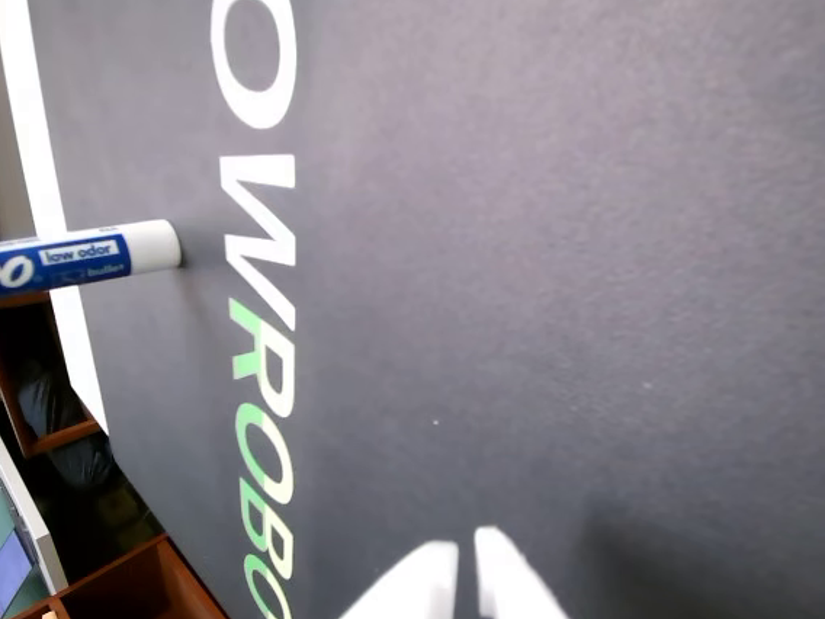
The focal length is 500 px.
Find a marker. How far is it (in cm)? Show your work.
Location: (83, 262)
Opposite edges: (75, 231), (83, 284)
Apparent size = sqrt((83 - 75)**2 + (284 - 231)**2) = 54 px
True size ~ 1.7 cm
Depth = focal length * true size / apparent size = 500 * 1.7 / 54 = 15.7 cm
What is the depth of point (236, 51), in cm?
13.1
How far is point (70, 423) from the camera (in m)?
1.600
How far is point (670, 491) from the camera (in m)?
0.082
